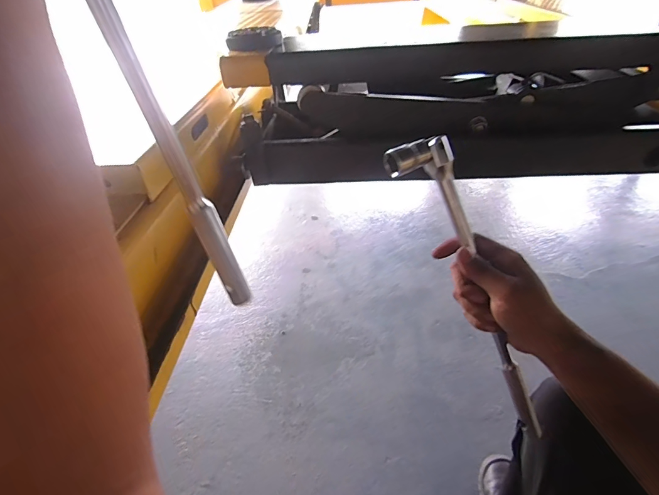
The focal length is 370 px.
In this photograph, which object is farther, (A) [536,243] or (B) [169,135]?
(A) [536,243]

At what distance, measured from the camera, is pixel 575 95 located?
697mm

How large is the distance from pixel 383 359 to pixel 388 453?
0.908 ft

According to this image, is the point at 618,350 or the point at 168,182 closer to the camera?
the point at 168,182

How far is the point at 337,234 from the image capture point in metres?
1.636

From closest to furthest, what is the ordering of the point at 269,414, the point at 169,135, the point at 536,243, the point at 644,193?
the point at 169,135 → the point at 269,414 → the point at 536,243 → the point at 644,193

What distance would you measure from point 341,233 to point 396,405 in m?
0.804

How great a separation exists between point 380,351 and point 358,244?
54.1 centimetres

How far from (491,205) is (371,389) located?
43.33 inches

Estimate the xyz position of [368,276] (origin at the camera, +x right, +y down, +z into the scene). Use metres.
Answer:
(0.150, 0.112, 1.410)

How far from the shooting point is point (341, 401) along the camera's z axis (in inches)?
40.33

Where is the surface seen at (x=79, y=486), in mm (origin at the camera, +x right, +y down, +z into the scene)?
(-105, 100, 154)

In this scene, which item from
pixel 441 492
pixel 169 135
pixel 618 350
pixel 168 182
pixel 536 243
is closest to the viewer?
pixel 169 135

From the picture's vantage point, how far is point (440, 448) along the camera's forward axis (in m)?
0.913

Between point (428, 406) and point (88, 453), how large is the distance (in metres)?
0.979

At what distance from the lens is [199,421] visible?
0.997 meters

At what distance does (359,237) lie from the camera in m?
1.610

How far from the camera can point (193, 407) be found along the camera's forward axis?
3.360ft

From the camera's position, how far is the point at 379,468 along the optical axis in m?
0.890

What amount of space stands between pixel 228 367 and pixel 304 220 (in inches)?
31.52

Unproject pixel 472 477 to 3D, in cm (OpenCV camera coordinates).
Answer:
(33.1, 53.2, 85.5)

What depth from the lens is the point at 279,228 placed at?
1.682 m

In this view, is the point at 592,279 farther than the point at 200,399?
Yes
